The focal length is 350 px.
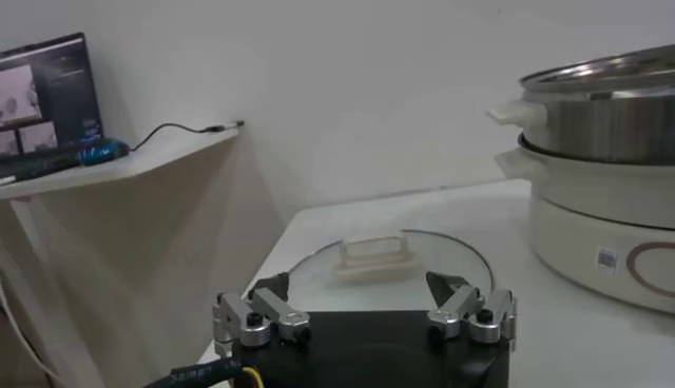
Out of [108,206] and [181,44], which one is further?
[108,206]

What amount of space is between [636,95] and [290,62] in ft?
1.93

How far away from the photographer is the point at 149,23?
728mm

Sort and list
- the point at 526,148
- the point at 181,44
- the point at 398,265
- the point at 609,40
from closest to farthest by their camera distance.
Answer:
the point at 526,148 → the point at 398,265 → the point at 609,40 → the point at 181,44

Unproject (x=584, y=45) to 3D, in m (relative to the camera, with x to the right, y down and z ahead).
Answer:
(0.445, -0.276, 0.624)

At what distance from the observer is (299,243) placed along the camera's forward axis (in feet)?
2.03

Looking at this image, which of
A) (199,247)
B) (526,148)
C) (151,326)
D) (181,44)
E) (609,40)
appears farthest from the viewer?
(151,326)

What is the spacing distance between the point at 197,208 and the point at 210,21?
41.8cm

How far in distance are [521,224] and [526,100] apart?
0.746 ft

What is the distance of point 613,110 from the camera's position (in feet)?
0.93

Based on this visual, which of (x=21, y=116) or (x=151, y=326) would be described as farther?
(x=151, y=326)

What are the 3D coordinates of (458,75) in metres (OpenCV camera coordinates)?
(0.229, -0.237, 0.672)

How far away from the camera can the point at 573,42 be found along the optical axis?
62.6cm

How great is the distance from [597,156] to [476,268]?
0.644 ft

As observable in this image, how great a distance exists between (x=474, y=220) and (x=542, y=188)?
0.651 ft

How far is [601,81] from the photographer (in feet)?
0.93

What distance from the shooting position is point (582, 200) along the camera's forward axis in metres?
0.33

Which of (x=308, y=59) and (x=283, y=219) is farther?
(x=283, y=219)

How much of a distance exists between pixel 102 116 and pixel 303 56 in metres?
0.51

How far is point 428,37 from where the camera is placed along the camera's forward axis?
0.66 meters

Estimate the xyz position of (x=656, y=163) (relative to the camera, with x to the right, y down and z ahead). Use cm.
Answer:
(25.1, -2.6, 27.2)

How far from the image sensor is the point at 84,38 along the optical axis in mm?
732

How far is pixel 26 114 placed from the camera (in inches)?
30.60
